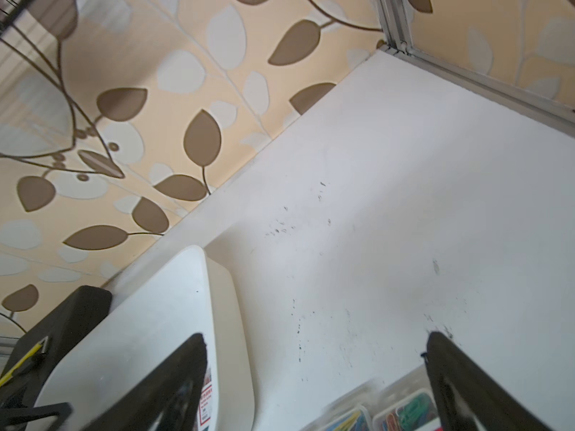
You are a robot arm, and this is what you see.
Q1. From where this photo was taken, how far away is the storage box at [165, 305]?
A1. 400 mm

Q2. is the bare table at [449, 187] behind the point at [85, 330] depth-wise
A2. nope

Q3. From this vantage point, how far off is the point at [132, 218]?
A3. 596 mm

